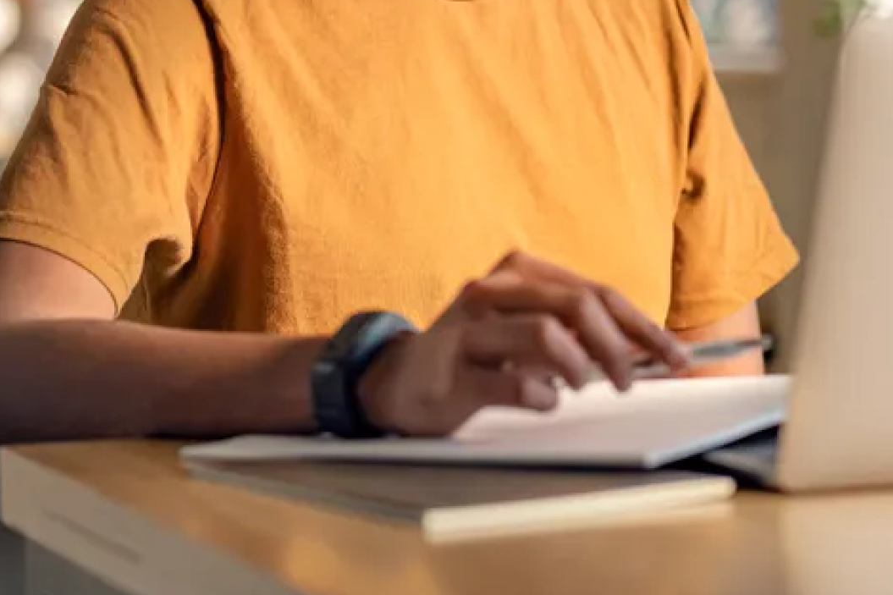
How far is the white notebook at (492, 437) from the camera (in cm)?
133.9
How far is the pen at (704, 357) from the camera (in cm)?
132.4
